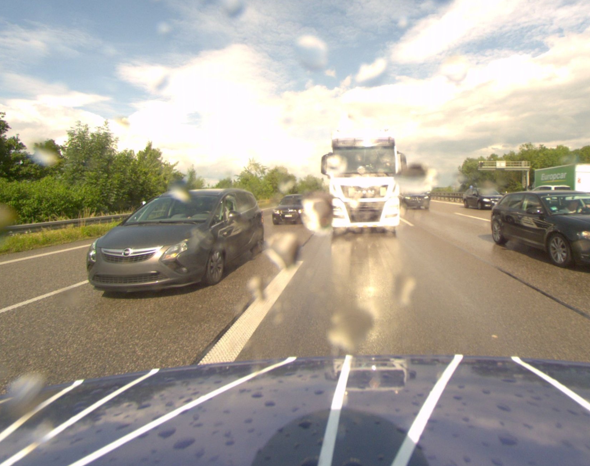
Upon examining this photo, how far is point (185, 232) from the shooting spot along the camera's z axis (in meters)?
5.71

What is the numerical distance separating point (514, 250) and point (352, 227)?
4.94 metres

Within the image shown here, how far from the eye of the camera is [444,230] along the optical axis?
37.9 ft

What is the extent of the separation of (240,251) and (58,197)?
1331 centimetres

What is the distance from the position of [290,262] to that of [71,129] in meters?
17.7

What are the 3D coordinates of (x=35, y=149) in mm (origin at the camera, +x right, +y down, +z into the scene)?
(-19564, -6657, 28357)

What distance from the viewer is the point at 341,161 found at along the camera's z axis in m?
11.7

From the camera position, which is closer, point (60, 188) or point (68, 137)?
point (60, 188)

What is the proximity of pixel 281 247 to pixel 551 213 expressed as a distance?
23.7 ft

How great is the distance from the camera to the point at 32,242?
12.4m

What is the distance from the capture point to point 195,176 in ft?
113

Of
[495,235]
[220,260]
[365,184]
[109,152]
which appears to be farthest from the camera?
[109,152]

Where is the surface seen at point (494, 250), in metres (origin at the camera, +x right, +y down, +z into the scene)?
(5.07, 0.48, 7.53)

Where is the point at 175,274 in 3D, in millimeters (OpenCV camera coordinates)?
(-1626, 557, 5088)

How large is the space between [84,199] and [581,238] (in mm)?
20345

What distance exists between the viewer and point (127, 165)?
2161 centimetres

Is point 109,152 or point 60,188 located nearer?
point 60,188

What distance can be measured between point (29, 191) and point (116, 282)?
15.7m

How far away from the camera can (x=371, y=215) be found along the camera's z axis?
10.9 meters

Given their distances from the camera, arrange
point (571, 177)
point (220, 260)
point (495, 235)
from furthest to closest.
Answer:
1. point (571, 177)
2. point (495, 235)
3. point (220, 260)

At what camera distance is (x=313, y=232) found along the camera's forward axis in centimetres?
1313

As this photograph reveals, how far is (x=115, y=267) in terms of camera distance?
502cm

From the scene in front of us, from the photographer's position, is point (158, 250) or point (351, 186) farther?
point (351, 186)
